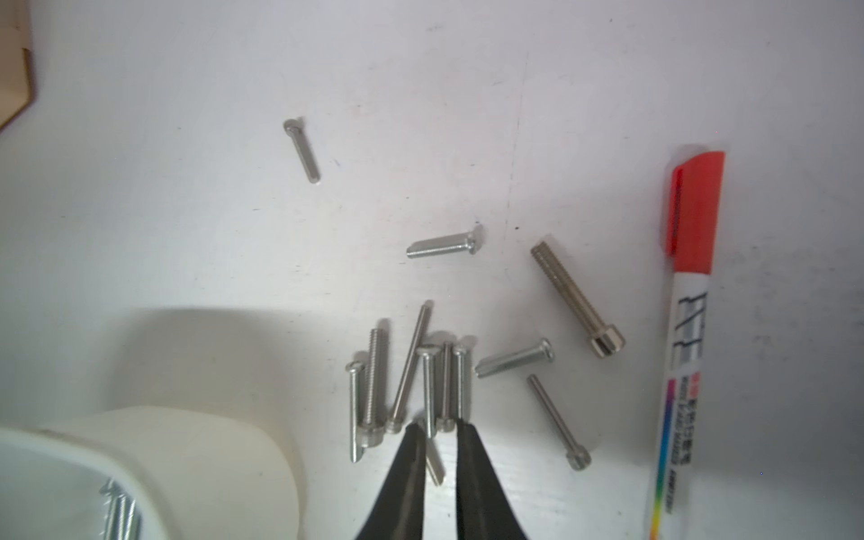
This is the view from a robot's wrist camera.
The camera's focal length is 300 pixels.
- What distance is the storage box at (x=186, y=458) from the camera at (mm)? Leave out the unit.
= 115
- So is the storage box at (x=186, y=458) left of the fingers, or right of them?
= left
- In the eye-in-hand camera, how far vertically is the storage box at (x=186, y=458) from the gripper's approach line (mm)? Leave out the unit. Count up as positive.
= -24
